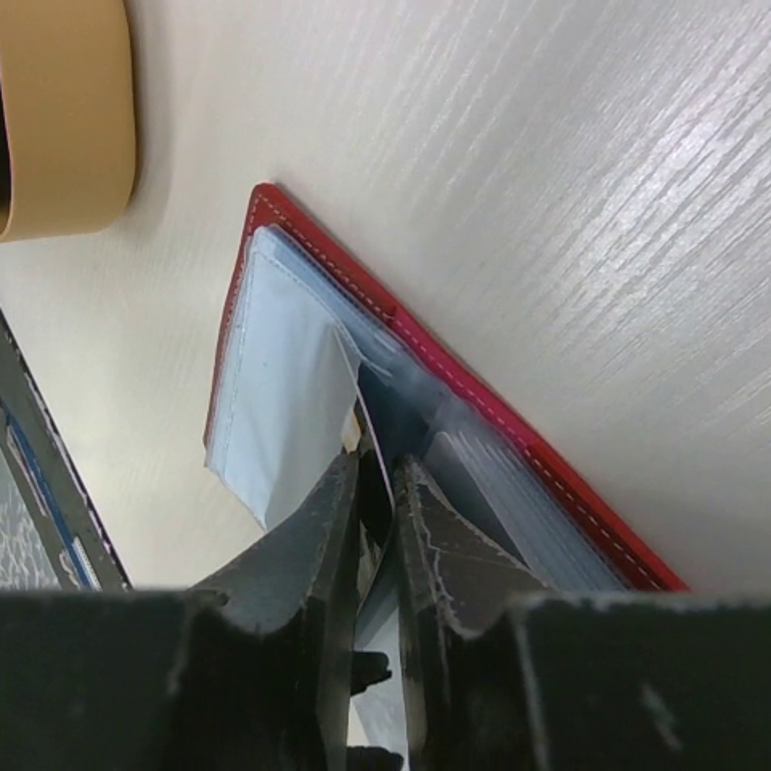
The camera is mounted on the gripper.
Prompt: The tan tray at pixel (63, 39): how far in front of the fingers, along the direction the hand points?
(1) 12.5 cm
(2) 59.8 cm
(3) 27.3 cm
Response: 1

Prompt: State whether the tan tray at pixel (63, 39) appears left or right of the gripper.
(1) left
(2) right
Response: 1

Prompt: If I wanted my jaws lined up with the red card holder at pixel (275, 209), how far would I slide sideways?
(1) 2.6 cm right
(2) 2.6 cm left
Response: 2

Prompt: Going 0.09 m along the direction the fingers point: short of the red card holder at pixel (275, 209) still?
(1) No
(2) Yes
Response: 1

